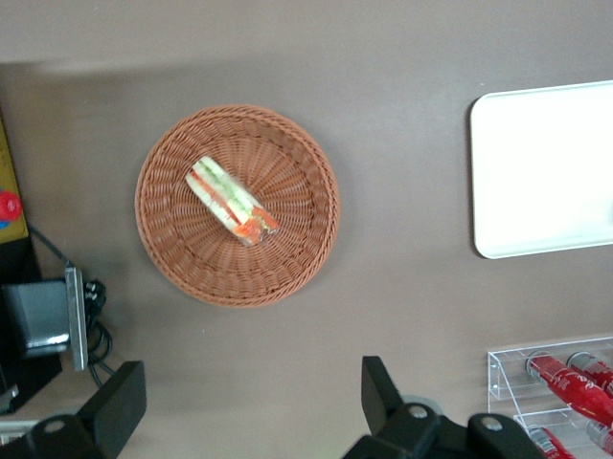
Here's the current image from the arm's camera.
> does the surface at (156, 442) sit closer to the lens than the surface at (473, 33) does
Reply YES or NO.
NO
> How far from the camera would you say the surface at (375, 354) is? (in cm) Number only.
63.9
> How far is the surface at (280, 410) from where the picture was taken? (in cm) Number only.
64.6
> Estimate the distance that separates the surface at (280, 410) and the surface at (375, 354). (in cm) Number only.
19.5
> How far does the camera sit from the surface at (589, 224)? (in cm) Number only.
62.0
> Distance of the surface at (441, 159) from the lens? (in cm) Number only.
58.9
